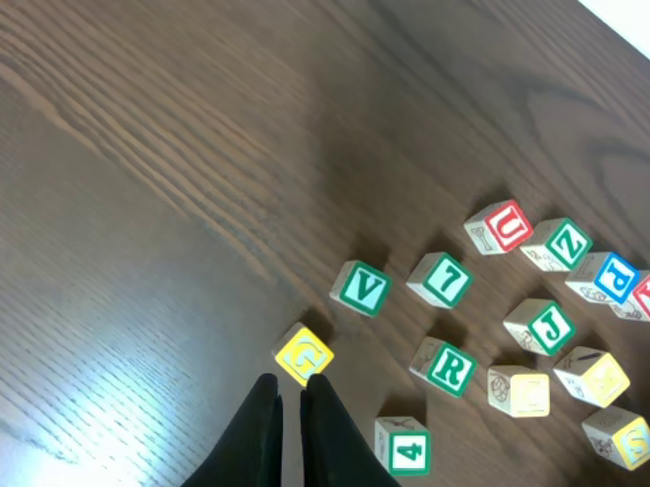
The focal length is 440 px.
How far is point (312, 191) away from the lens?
335 mm

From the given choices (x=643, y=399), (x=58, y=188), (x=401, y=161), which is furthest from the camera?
(x=643, y=399)

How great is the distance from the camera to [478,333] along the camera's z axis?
0.355m

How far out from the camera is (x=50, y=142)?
29.8 centimetres

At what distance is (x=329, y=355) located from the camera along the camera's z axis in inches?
11.78

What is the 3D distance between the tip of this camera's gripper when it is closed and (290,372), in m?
0.205

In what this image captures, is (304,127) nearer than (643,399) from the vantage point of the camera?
Yes

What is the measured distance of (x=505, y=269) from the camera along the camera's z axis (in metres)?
0.363

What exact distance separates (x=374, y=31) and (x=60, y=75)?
24.1cm

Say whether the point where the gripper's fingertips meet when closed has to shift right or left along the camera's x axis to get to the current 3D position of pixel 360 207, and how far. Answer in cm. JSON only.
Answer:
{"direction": "right", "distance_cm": 3.6}

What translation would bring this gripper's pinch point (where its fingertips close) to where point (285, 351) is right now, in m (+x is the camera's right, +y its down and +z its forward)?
(-0.018, 0.038, 0.198)

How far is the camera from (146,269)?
0.307 metres

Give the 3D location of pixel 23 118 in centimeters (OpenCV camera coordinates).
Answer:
(-21.6, -9.0, 29.6)

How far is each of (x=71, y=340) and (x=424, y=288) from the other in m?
0.251

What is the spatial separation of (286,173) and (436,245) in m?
0.130

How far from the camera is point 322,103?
13.43 inches

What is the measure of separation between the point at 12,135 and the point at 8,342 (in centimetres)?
14.6

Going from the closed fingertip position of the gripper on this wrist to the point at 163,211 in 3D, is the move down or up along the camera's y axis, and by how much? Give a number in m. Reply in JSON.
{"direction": "up", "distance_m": 0.057}

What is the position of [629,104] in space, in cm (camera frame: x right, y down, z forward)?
(25.8, -11.9, 39.5)

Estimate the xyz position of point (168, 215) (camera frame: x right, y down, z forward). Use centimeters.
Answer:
(-11.4, -2.0, 31.2)

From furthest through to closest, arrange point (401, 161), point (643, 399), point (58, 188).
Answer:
point (643, 399), point (401, 161), point (58, 188)

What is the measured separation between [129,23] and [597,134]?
388mm

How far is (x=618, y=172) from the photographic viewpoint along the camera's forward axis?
0.389m

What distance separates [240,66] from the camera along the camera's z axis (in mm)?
330

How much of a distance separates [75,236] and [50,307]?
5.3 cm
